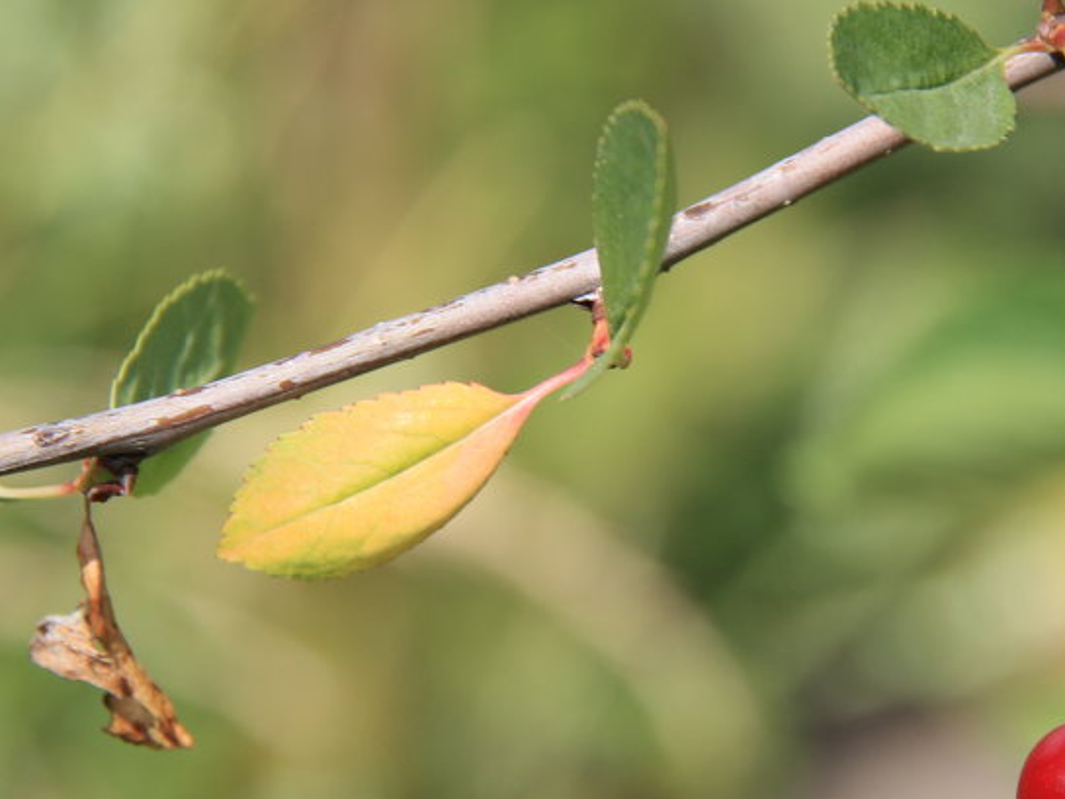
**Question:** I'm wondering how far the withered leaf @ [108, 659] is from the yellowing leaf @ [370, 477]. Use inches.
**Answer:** 1.0

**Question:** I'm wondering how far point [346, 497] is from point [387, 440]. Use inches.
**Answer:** 0.2

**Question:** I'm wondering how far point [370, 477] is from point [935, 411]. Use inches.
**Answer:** 7.1

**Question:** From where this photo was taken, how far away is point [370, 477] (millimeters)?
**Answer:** 209

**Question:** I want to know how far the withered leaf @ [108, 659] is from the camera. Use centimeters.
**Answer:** 21.7

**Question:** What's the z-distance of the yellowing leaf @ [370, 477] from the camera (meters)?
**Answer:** 0.209

